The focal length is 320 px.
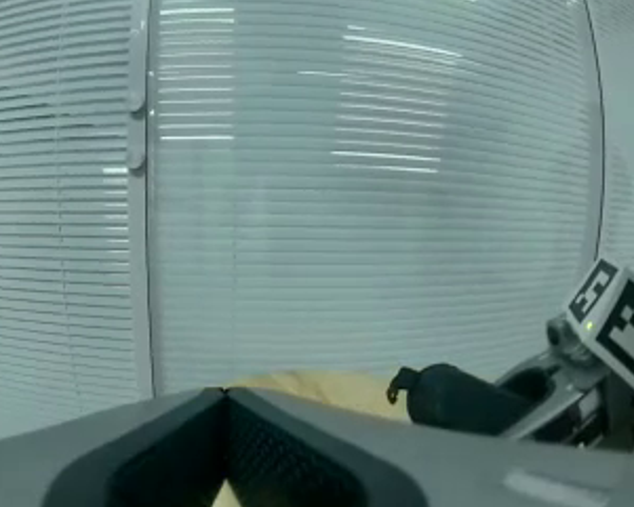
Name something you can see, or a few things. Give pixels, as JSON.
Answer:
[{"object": "case", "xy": [458, 396]}]

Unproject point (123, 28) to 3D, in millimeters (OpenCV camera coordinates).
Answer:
(-285, -365, 365)

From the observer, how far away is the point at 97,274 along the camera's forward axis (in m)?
0.455

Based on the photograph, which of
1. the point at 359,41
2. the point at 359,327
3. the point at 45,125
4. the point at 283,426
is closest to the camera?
the point at 283,426

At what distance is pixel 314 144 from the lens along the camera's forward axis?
1.681 feet

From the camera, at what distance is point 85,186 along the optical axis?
0.412m

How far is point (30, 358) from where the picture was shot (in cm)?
44.9

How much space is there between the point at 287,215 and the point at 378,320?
0.271 m

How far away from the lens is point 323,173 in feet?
1.737

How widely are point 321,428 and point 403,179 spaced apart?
0.548 m

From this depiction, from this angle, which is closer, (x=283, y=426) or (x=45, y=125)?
(x=283, y=426)

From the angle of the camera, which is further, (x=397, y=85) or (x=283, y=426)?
(x=397, y=85)

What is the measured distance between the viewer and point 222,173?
480 millimetres

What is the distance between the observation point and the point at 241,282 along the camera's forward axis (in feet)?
1.761

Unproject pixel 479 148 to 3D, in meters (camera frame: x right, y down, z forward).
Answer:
(0.321, -0.192, 0.607)

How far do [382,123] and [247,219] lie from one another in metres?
0.285

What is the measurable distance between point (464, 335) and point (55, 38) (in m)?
0.980

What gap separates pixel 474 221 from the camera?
2.107 feet
